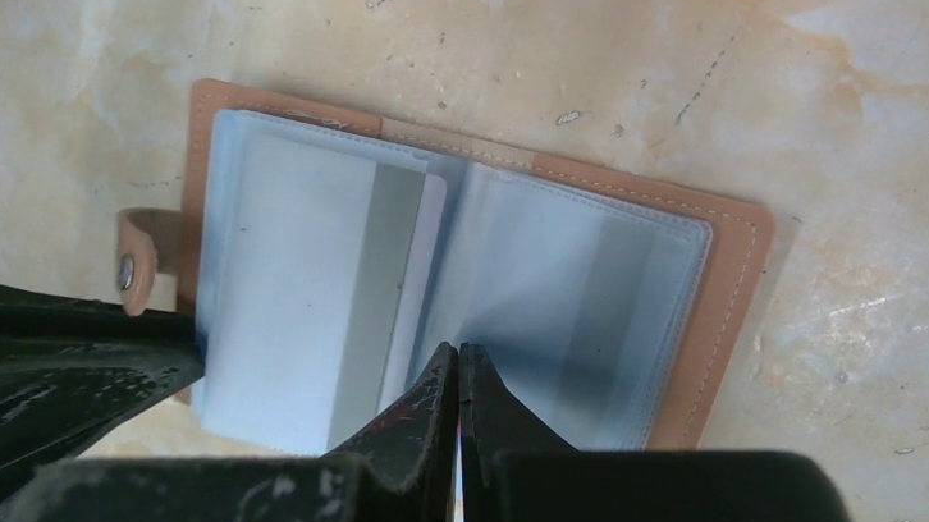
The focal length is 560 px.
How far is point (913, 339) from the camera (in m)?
0.119
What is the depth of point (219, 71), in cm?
17.6
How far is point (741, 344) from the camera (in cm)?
13.1
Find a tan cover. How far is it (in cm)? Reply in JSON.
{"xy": [742, 223], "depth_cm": 12.7}
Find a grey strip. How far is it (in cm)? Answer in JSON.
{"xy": [399, 183], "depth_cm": 14.4}
